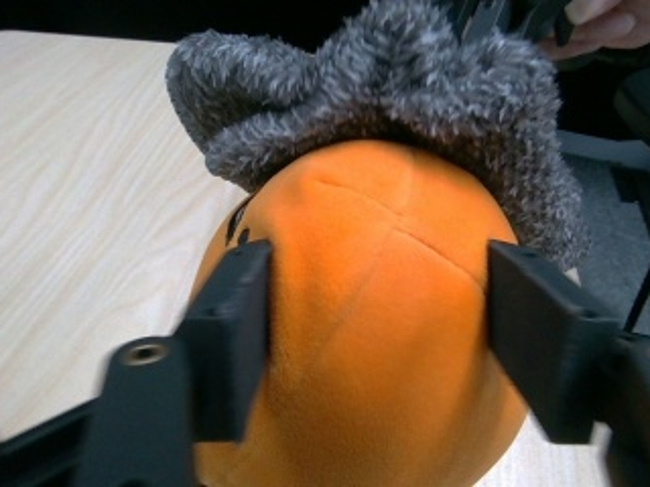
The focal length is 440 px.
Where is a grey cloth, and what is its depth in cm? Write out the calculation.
Position in the image: (271, 100)
Edges: (173, 54), (557, 150)
Apparent span = √((557 - 173)² + (150 - 54)²) = 396 px
Actual span ≈ 11.2 cm
Depth = focal length · actual span / apparent span = 440 · 11.2 / 396 = 12.4 cm
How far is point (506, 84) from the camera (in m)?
0.102
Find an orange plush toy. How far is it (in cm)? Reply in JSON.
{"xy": [378, 134], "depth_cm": 10.5}
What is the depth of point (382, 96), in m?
0.111
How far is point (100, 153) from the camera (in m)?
0.338
